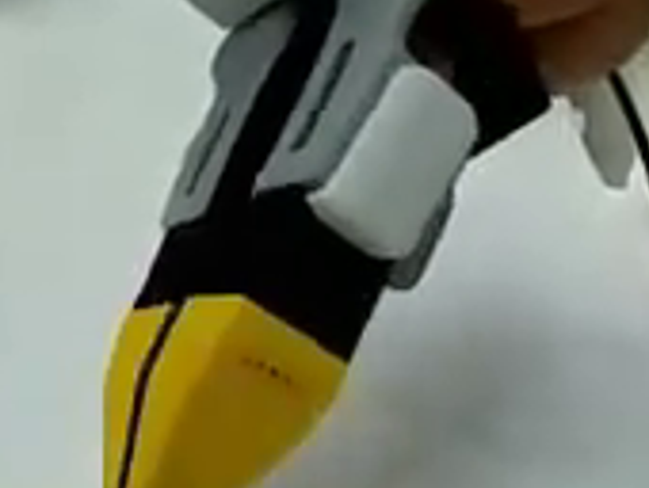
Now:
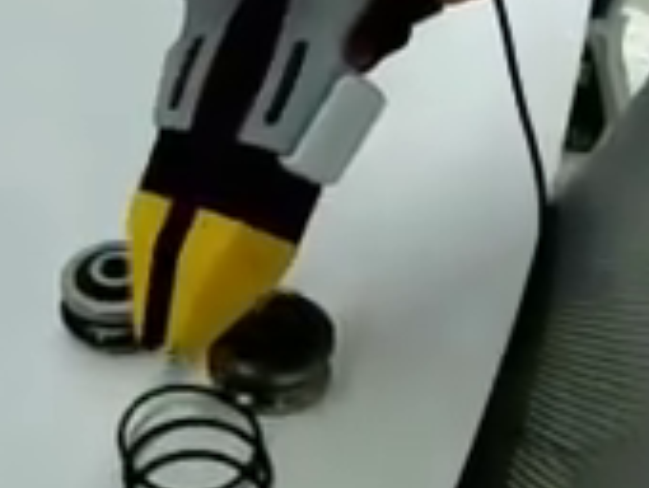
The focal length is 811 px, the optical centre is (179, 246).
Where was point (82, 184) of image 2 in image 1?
out of view
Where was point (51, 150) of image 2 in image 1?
out of view
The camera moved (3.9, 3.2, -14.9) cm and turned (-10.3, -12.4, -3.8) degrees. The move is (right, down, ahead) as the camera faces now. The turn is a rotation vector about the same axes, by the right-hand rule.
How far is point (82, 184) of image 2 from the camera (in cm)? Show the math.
In image 1: out of view, so can't triangulate
Depth ≈ 36.9 cm
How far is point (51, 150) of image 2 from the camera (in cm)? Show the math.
In image 1: out of view, so can't triangulate
Depth ≈ 39.8 cm
